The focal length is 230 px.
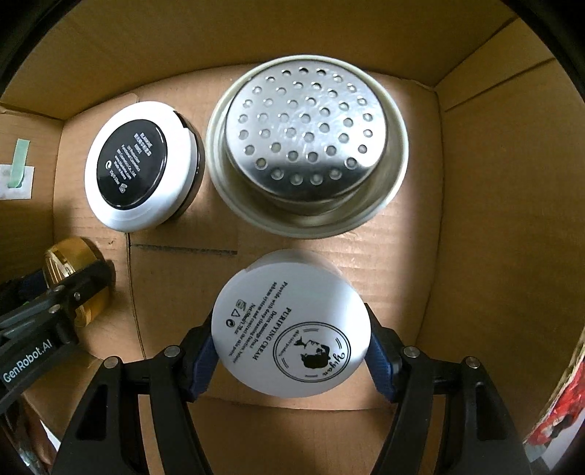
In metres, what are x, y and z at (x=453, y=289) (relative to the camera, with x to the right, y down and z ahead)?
(0.103, 0.026, 0.113)

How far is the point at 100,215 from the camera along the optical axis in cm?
8.4

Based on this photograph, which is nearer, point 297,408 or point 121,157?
point 121,157

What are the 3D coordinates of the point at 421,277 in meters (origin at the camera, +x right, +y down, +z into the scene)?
(0.084, 0.019, 0.127)

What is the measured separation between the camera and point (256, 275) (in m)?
0.075

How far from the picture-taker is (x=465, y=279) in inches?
4.10

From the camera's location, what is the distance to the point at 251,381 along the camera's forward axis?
8.1 cm

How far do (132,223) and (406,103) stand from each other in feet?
0.557

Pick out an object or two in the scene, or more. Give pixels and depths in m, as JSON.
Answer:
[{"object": "white cream jar", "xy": [293, 329], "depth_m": 0.077}, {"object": "box floor", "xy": [402, 256], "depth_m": 0.123}, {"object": "round white-and-black compact", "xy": [135, 164], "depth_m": 0.082}, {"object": "perforated steel strainer cup", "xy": [307, 143], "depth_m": 0.057}]

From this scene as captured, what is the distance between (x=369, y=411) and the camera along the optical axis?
142 millimetres

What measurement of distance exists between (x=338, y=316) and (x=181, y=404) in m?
0.059

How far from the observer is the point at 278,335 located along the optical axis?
0.077 metres

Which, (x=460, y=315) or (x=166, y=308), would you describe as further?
(x=166, y=308)

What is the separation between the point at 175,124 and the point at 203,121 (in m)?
0.030

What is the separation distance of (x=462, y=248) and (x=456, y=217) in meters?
0.020

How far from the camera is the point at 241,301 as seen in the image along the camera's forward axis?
76 millimetres

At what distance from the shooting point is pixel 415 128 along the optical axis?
0.110 meters

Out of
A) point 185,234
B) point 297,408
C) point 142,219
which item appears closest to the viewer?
point 142,219
